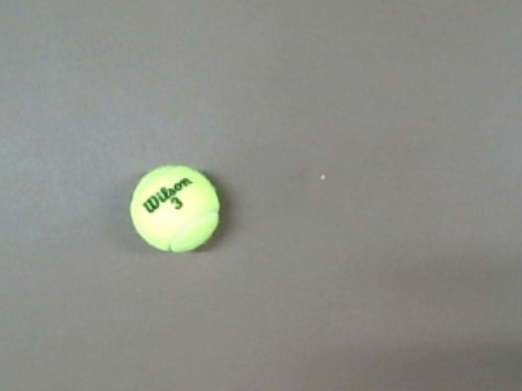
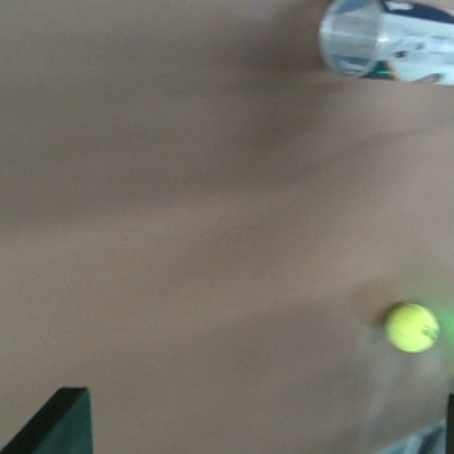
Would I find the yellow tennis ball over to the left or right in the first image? left
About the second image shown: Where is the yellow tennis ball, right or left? right
